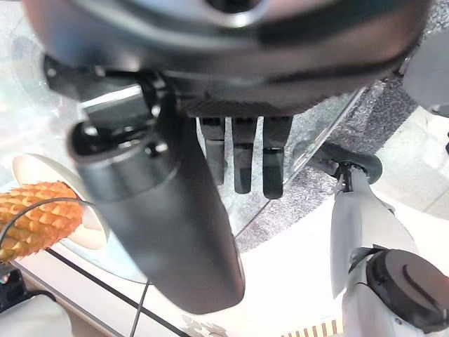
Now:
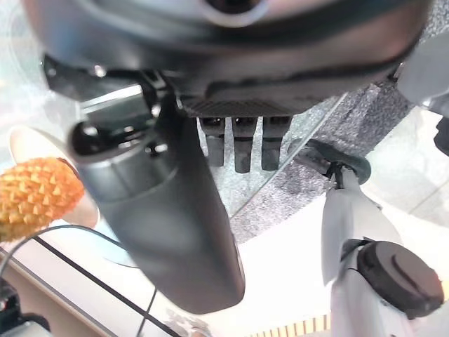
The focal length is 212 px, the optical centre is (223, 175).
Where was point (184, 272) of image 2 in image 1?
on the gripper
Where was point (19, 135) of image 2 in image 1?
[22, 160]
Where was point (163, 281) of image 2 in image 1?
on the gripper
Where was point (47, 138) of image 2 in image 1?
[49, 162]
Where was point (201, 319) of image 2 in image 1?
[217, 325]
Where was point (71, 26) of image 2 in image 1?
on the gripper
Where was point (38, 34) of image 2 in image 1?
on the gripper
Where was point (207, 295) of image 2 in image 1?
on the gripper
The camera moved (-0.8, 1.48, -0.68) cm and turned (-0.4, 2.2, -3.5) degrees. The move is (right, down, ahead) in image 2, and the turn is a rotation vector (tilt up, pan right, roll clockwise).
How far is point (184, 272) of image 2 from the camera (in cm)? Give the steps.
Match in image 1: it moves with the camera, so can't triangulate
Depth by eye ≈ 7.2 cm
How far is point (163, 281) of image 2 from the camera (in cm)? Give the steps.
Match in image 1: it moves with the camera, so can't triangulate
Depth by eye ≈ 7.4 cm
